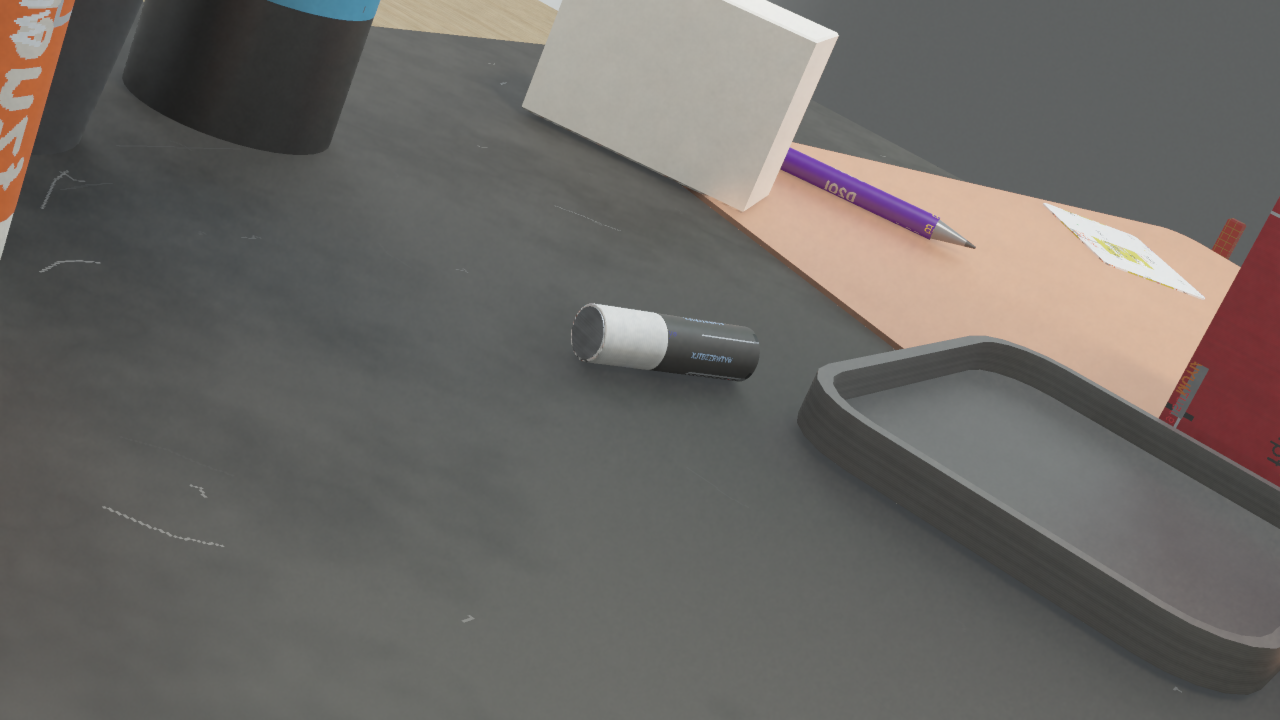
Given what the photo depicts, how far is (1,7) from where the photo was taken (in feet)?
0.995

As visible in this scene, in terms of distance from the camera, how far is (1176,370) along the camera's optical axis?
65.4cm

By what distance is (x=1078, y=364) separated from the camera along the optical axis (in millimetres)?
605

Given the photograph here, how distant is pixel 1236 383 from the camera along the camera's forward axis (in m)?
0.519

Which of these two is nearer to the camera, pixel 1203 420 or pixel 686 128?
pixel 1203 420

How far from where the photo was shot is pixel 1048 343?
615 mm

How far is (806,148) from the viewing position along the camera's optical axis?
761 mm

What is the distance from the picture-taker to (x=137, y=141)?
17.60 inches

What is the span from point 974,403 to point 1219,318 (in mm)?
80

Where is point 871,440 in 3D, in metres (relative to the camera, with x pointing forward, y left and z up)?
(0.420, -0.055, -0.019)

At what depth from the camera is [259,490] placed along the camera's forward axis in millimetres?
309

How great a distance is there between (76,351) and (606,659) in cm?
11.6

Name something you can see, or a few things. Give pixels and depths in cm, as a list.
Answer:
- card (1122, 251): 82.6 cm
- box (684, 86): 60.8 cm

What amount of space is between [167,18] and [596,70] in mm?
184

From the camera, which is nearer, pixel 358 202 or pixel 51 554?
pixel 51 554

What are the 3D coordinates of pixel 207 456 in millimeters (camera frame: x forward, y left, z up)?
(313, 77, -17)

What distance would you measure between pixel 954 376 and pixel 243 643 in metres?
0.301
